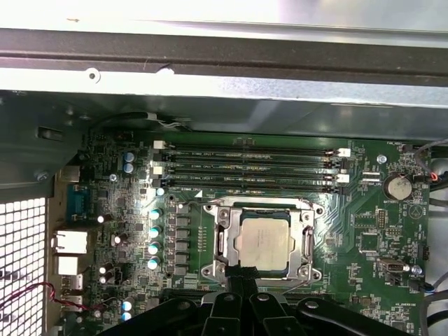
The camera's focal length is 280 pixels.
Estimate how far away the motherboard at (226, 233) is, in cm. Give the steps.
Physical span ≈ 28.2 cm
Endpoints: (82, 232), (425, 236)
Span in pixels = √((425 − 82)² + (236 − 232)²) = 343 px
Depth = focal length × physical span ÷ span in pixels = 280 × 28.2 ÷ 343 = 23.0 cm
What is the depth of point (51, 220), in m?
0.20
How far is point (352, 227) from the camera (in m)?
0.24
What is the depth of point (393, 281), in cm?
23.3
